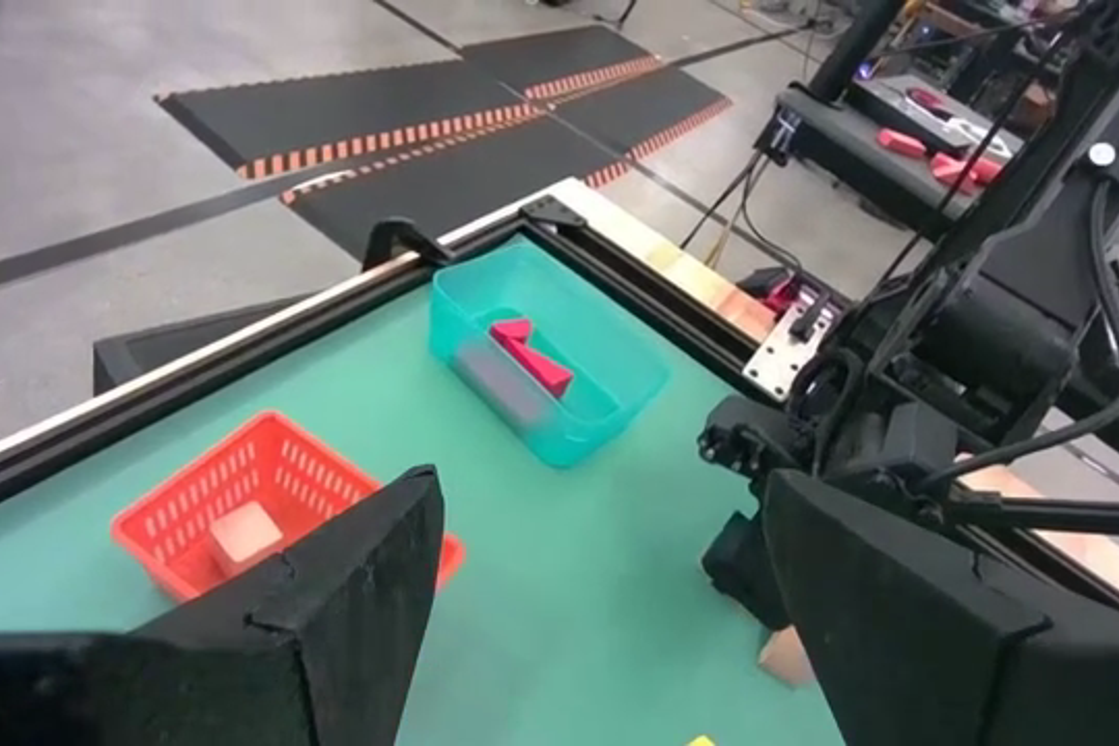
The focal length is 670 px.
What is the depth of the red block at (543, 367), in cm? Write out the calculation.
Actual span: about 6.1 cm
Edges: (513, 340), (567, 388)
Span in pixels = sqrt((567 - 513)^2 + (388 - 340)^2) = 72 px
Depth = focal length * actual span / span in pixels = 670 * 6.1 / 72 = 56.8 cm
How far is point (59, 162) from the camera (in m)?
1.75
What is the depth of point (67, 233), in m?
1.60
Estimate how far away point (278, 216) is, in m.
1.89
